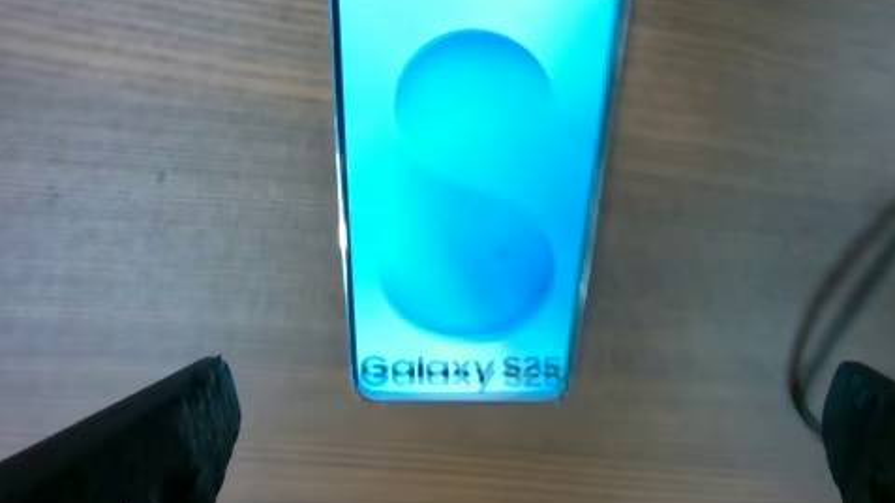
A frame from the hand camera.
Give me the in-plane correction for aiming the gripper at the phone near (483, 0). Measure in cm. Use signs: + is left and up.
1.3, 4.6

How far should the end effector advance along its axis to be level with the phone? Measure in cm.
7.8

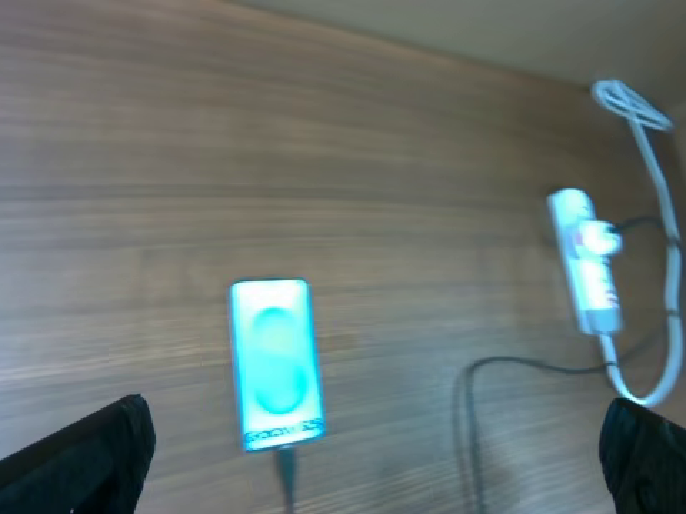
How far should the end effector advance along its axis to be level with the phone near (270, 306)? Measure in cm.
28.7

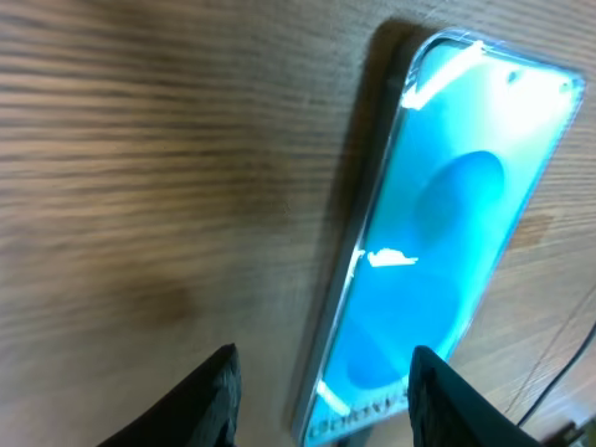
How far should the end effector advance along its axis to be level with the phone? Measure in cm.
3.8

